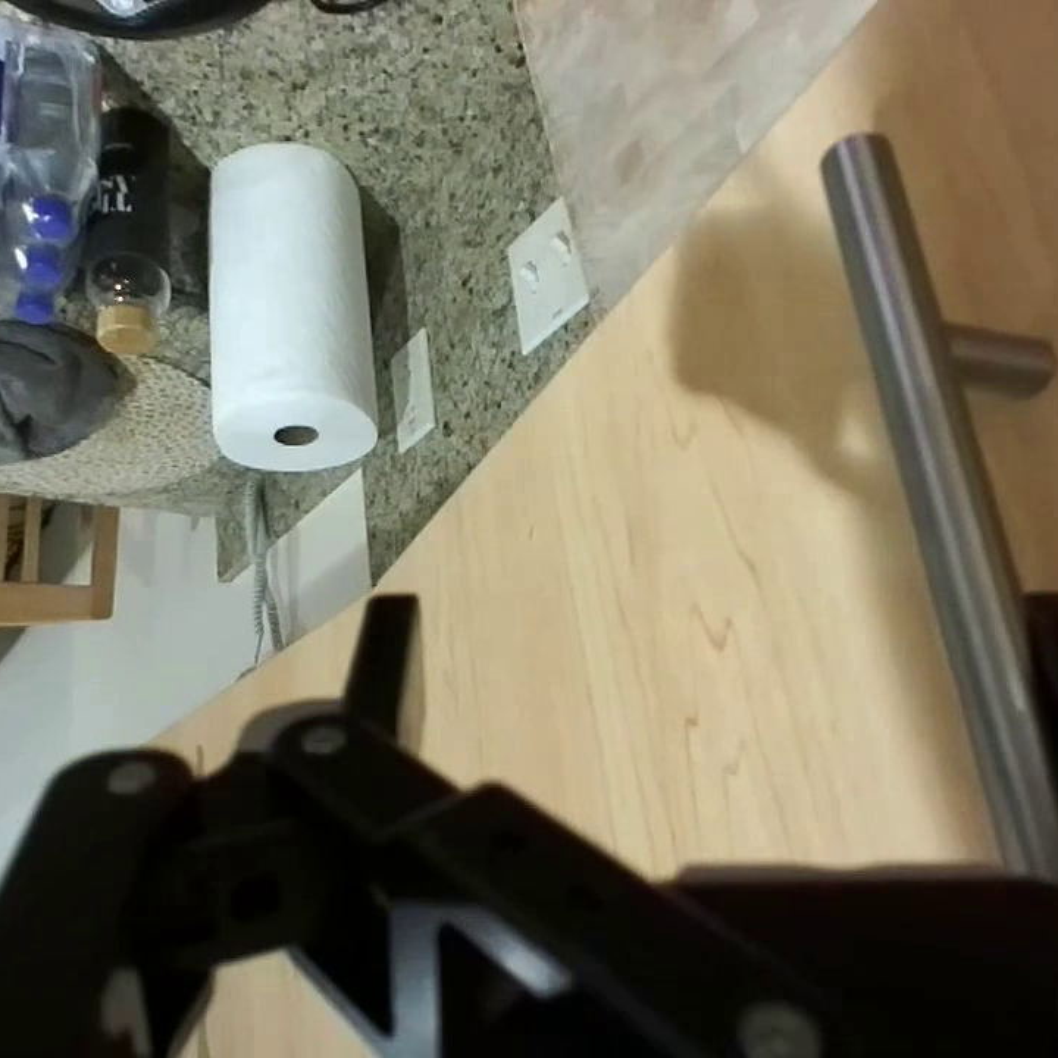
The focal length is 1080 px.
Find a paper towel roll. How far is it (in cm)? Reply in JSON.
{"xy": [294, 354], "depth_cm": 97.3}
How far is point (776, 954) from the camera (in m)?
0.087
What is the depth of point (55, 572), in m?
1.928
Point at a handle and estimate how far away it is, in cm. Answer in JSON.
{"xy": [992, 673], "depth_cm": 14.0}
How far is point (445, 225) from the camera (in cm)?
111.4
